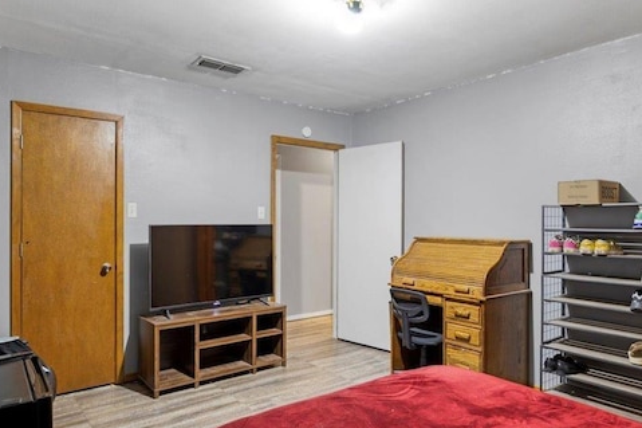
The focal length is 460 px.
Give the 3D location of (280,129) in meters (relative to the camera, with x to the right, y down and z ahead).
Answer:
(-0.40, -0.85, 4.68)

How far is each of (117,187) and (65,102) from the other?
72 centimetres

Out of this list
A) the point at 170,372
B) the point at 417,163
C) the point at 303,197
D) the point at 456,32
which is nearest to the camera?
the point at 456,32

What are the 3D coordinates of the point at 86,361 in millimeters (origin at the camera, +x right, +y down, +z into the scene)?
(-1799, 1132, 3560)

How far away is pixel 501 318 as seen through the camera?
336 centimetres

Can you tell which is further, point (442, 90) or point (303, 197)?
point (303, 197)

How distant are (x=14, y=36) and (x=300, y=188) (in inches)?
146

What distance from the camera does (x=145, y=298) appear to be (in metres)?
3.85

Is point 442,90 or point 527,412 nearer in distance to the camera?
point 527,412

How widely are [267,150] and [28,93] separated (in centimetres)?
201

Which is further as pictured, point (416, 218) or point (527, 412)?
point (416, 218)

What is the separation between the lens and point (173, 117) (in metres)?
4.01

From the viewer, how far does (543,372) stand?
340 cm

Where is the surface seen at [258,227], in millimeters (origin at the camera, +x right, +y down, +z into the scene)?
(-565, 122, 4181)

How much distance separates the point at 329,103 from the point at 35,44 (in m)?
2.59

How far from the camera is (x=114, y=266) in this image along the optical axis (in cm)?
369

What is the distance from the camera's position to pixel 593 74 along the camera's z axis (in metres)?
3.24

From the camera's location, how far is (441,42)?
10.2ft

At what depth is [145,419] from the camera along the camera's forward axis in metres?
3.05

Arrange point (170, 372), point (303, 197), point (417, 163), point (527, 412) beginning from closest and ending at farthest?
point (527, 412)
point (170, 372)
point (417, 163)
point (303, 197)

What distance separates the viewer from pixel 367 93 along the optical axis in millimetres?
4382

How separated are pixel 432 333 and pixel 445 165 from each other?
5.09 ft

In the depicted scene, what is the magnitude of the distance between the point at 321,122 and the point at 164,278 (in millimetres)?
2361
